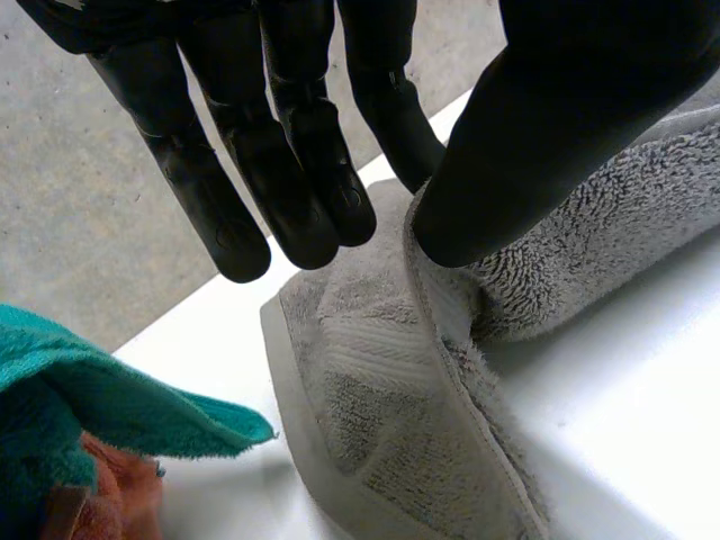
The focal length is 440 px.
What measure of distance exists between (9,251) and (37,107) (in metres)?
0.18

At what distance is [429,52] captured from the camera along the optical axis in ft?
2.42

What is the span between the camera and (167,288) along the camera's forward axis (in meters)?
0.65

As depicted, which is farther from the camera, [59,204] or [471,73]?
[471,73]

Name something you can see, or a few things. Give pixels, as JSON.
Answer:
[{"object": "raised hem", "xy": [433, 304]}, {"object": "teal cloth", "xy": [80, 394]}]

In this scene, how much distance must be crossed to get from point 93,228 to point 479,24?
2.307 feet

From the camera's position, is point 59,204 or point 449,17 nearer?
point 59,204

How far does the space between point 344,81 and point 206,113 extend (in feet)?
0.72

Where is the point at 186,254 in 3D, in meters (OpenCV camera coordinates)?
(-0.257, -0.028, 0.647)

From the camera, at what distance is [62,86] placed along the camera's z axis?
1.786ft

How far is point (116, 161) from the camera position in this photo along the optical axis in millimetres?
585

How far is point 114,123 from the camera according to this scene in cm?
57.5

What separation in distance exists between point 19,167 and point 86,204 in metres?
0.08

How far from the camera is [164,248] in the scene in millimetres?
633

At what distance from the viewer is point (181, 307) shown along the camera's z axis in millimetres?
632

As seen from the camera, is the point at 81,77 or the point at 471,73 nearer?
the point at 81,77

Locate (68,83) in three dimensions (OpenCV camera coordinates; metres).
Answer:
(-0.366, -0.237, 0.546)

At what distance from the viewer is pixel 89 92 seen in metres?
0.56
